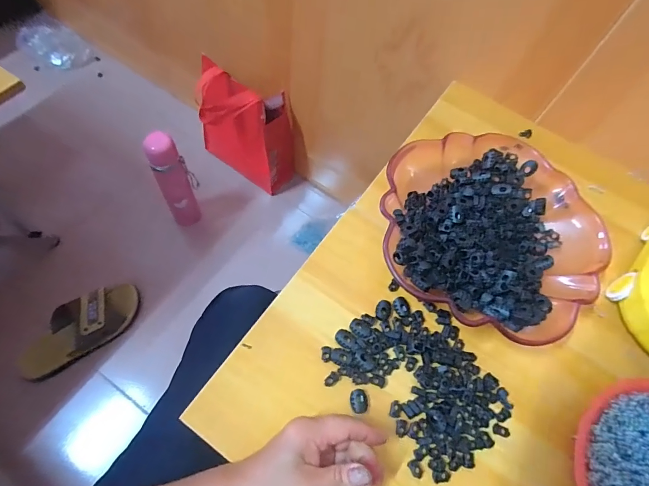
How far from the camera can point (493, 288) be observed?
1.286ft

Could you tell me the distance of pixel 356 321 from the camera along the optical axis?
400 millimetres

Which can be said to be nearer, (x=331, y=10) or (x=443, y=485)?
(x=443, y=485)

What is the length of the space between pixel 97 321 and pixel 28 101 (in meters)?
0.771

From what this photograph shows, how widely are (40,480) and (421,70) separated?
1.049 metres

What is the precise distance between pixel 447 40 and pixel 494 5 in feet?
0.236

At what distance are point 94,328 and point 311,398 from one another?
0.625m

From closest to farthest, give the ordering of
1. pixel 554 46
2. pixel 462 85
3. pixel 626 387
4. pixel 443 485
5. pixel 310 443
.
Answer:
pixel 310 443, pixel 443 485, pixel 626 387, pixel 554 46, pixel 462 85

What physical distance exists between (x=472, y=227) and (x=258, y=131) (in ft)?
2.036

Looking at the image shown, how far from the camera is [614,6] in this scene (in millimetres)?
428

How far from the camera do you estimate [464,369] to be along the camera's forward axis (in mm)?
390

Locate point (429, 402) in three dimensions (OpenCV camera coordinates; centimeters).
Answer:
(10.5, 15.9, 37.2)

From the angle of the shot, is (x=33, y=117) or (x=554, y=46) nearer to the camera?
(x=554, y=46)

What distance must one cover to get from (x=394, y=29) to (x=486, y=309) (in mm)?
466

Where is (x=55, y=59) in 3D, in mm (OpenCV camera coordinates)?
(-791, -540, 1100)

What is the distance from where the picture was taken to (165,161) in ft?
2.523

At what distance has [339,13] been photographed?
2.076 ft

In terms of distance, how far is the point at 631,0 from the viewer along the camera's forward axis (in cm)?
41.6

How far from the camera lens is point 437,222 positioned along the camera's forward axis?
1.450 ft

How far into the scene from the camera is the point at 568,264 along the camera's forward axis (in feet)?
1.538

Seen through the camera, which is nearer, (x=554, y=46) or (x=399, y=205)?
(x=399, y=205)

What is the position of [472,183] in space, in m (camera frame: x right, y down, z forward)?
(0.184, -0.074, 0.467)

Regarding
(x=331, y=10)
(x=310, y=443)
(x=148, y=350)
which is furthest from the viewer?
(x=148, y=350)
